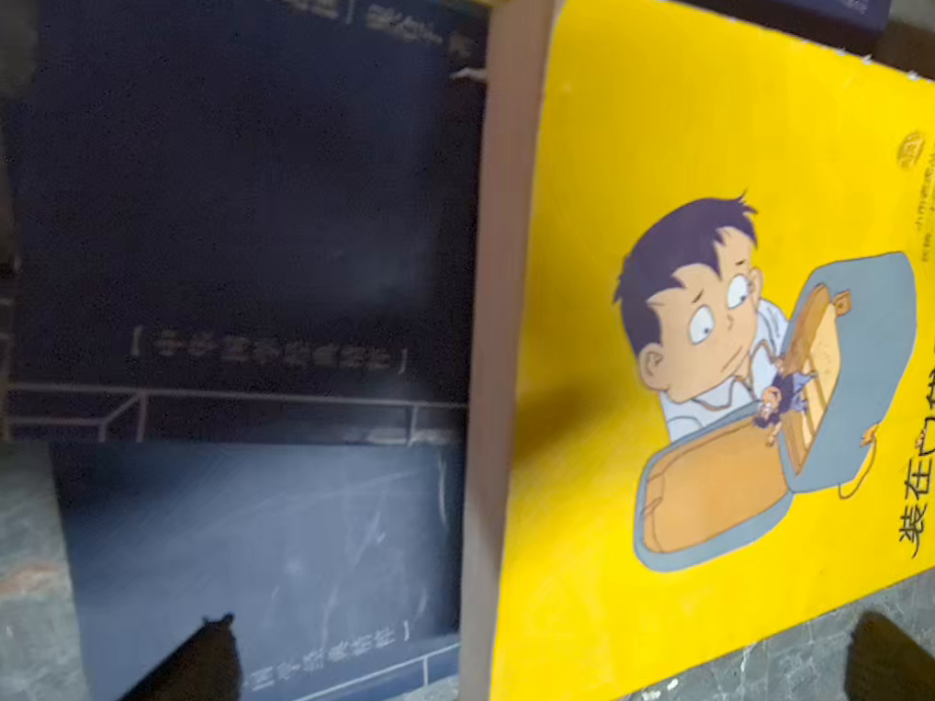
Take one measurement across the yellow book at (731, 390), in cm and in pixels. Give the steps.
True size ≈ 14.4 cm
Edges: (645, 685), (832, 51)
Size in pixels = √((832 − 645)² + (685 − 51)²) = 661 px
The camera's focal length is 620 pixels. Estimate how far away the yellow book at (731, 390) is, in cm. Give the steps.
Distance from the camera = focal length × true size ÷ size in pixels = 620 × 14.4 ÷ 661 = 13.5 cm
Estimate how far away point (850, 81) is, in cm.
13.8
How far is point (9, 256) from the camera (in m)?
0.114
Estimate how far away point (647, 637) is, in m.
0.148
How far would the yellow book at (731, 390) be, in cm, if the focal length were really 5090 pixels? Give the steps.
Distance from the camera = focal length × true size ÷ size in pixels = 5090 × 14.4 ÷ 661 = 110.9 cm
